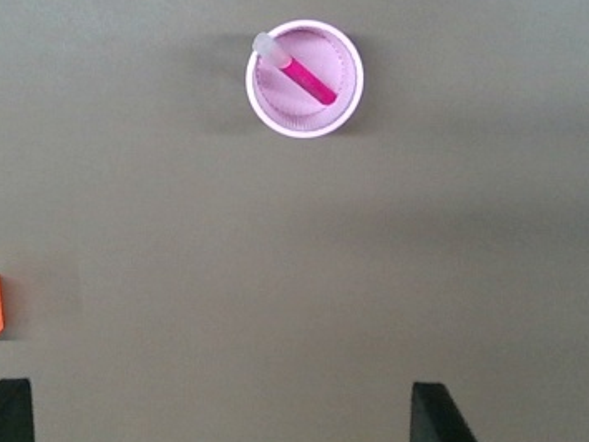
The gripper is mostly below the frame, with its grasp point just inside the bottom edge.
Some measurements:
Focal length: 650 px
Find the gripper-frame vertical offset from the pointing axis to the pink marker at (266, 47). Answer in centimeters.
13.1 cm up
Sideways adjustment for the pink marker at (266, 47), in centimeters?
1.3 cm to the right
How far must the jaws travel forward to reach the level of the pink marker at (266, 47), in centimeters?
32.3 cm
